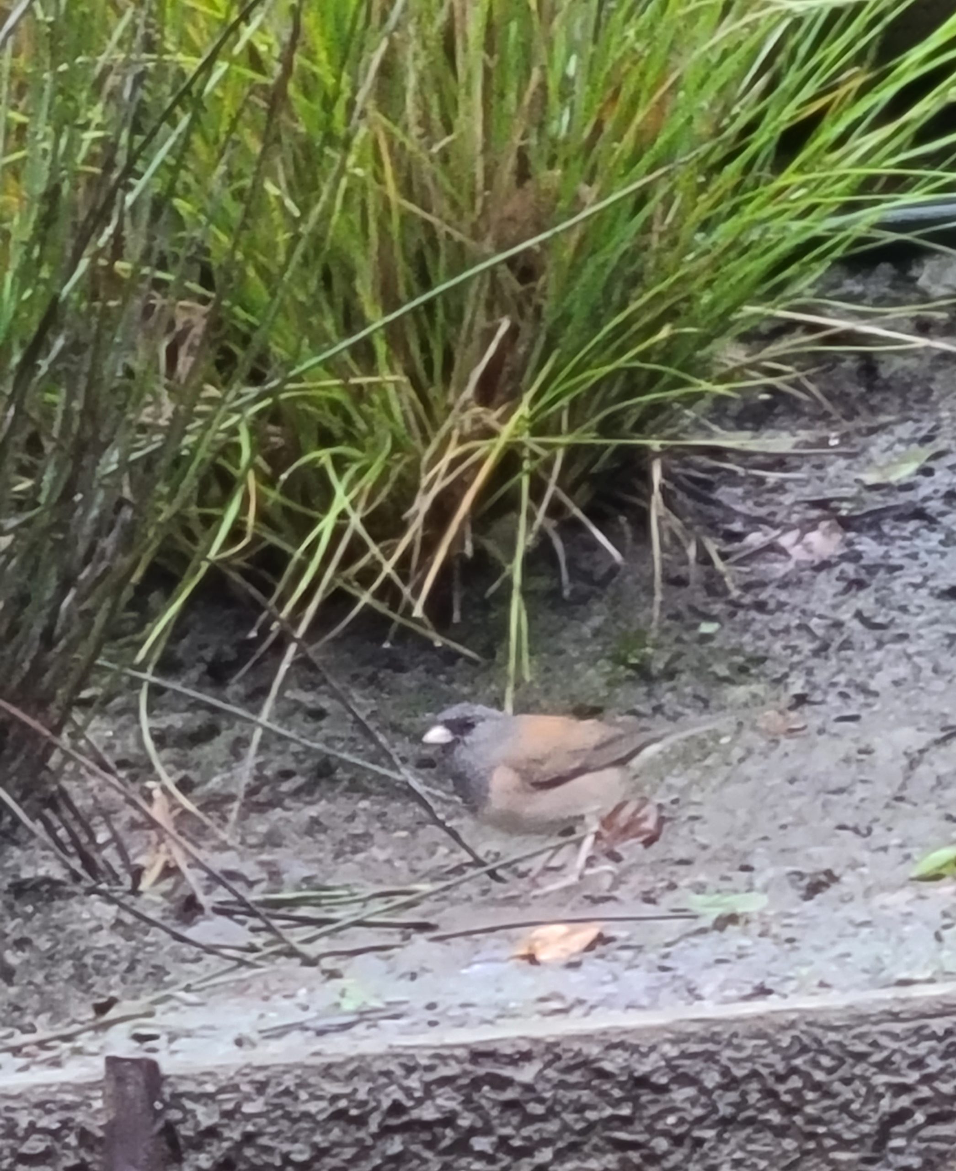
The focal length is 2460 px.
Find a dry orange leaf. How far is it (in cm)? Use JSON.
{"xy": [558, 942], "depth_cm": 104.0}
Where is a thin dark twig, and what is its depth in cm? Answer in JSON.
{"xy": [249, 718], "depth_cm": 104.8}
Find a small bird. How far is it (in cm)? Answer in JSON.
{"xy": [547, 767], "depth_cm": 119.7}
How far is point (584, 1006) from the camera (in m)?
0.980
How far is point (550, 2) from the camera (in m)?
1.284
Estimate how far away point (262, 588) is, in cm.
132.4
